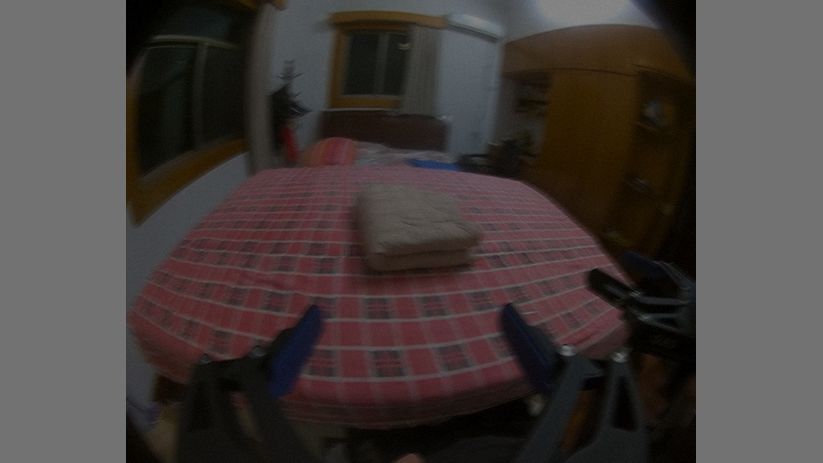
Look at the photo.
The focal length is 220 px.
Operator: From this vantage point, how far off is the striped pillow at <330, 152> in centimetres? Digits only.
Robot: 172.0
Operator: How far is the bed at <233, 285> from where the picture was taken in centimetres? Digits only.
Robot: 31.2
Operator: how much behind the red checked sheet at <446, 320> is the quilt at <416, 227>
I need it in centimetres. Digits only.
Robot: 7.1
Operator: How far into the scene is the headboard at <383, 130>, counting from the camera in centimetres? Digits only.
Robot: 297.3
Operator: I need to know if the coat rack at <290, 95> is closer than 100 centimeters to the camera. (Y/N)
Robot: N
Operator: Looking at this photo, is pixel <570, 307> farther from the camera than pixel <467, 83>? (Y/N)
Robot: N
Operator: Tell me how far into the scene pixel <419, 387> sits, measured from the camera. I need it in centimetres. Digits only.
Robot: 23.9
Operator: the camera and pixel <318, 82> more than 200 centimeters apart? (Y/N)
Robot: Y
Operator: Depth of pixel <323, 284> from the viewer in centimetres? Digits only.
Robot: 36.3
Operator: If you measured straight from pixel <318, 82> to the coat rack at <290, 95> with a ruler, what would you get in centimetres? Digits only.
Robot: 73.8
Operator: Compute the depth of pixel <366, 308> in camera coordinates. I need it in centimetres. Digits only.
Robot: 33.6
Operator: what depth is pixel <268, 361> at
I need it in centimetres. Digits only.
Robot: 6.5
